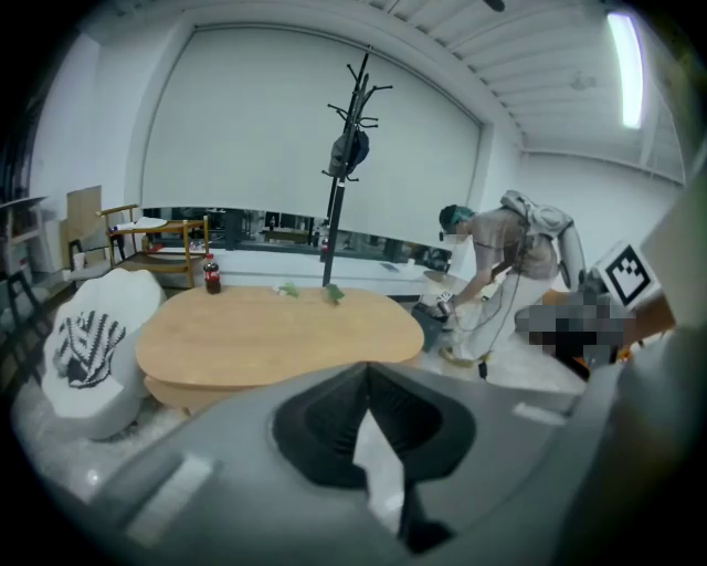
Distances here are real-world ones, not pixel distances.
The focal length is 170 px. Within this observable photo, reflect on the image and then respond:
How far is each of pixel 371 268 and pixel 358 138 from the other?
1.060m

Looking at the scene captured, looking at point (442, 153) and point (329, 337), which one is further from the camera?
point (442, 153)

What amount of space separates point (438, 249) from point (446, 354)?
1.368m

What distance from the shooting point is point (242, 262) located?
108.3 cm

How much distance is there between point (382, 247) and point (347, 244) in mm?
449

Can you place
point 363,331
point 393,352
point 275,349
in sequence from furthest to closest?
1. point 363,331
2. point 393,352
3. point 275,349

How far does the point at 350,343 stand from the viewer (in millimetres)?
477

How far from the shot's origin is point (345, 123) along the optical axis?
3.478 ft

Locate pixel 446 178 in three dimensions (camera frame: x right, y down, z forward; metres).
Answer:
(0.973, -1.124, 1.606)

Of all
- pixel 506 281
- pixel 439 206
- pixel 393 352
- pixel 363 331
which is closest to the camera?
pixel 393 352

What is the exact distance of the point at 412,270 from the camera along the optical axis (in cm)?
180.0

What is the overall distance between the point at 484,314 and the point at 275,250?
1.705 m

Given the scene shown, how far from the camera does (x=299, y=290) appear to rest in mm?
718

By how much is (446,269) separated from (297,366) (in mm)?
1980

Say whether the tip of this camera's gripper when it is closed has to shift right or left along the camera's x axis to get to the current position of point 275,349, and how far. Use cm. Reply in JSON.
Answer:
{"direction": "left", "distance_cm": 23.1}

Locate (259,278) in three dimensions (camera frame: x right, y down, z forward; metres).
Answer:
(-0.774, 0.004, 1.152)

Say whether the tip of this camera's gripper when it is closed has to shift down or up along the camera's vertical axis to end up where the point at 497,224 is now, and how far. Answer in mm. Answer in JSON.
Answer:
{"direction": "up", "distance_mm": 344}

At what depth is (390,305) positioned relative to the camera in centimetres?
75.4

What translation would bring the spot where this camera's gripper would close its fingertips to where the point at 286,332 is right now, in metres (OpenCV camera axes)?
(-0.229, 0.110, 0.348)

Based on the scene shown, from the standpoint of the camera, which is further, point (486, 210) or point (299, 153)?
point (486, 210)

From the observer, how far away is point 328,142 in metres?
1.101

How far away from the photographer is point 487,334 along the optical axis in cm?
88.3

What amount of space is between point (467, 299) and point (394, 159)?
133.8 cm

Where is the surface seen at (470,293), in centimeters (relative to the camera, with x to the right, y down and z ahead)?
(63.6, 9.4, 87.0)

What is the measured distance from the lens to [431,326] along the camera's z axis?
1.039 m

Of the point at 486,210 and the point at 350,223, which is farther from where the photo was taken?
the point at 486,210

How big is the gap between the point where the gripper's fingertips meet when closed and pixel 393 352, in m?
0.412
